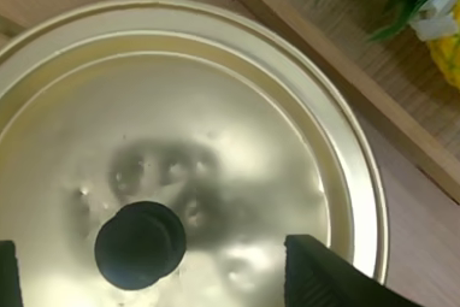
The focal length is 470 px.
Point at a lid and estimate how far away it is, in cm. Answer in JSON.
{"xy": [171, 104], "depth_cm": 17.0}
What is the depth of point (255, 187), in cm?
16.7
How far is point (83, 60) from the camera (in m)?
0.171
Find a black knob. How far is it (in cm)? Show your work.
Position in the image: (142, 242)
Opposite edges: (111, 217), (168, 274)
Apparent size = √((168 - 111)² + (274 - 217)²) = 81 px
True size ≈ 2.4 cm
Depth = focal length × true size / apparent size = 470 × 2.4 / 81 = 13.9 cm
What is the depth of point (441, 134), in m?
0.228
